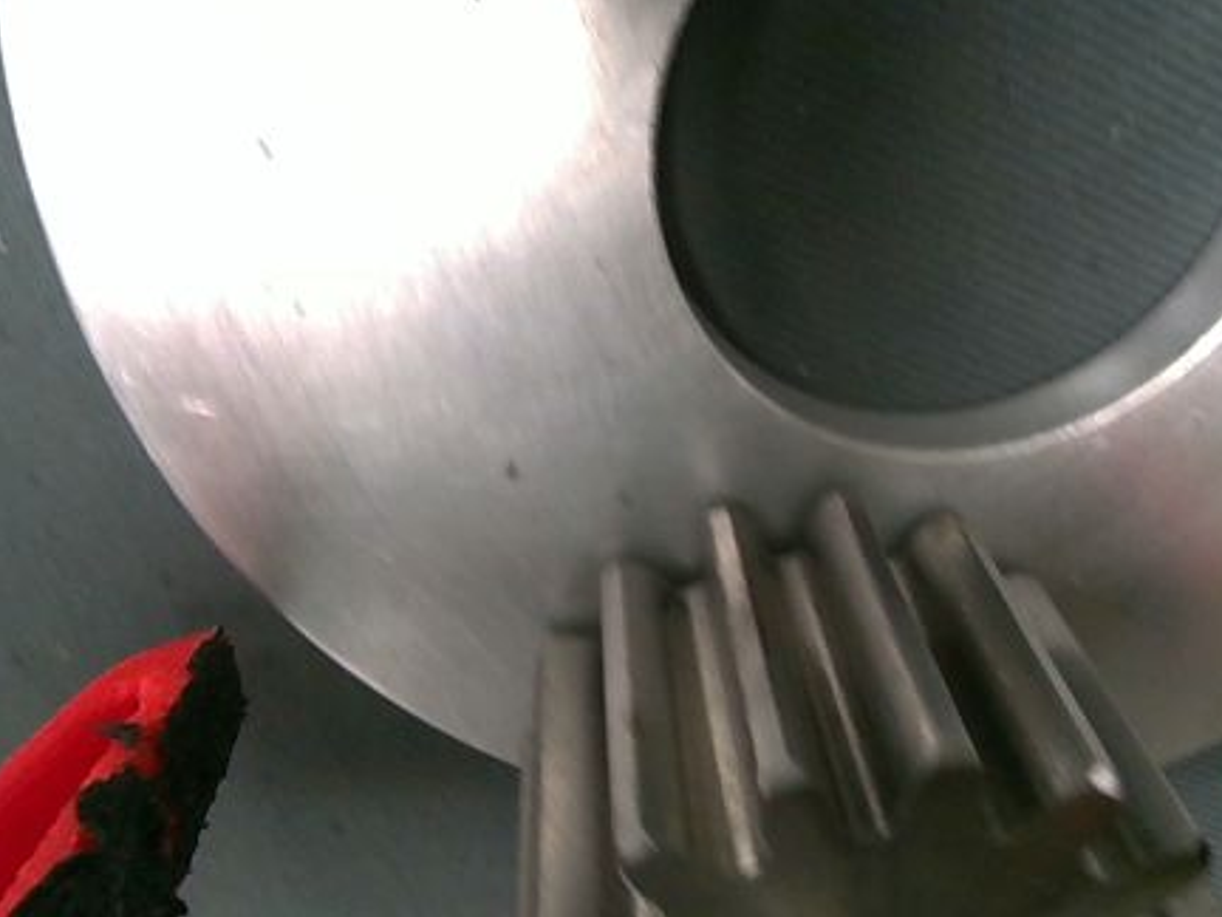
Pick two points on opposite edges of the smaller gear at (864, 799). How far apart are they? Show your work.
Actual size ≈ 4.6 cm
Opposite edges: (527, 799), (1175, 799)
Apparent size = 1175 - 527 = 648 px
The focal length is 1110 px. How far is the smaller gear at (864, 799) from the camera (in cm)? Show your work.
Distance from the camera = focal length × actual size / apparent size = 1110 × 4.6 / 648 = 7.9 cm
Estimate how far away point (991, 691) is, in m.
0.079
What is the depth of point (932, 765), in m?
0.069
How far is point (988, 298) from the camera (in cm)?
9.6
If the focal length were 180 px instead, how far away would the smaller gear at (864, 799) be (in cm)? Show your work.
Distance from the camera = focal length × actual size / apparent size = 180 × 4.6 / 648 = 1.3 cm
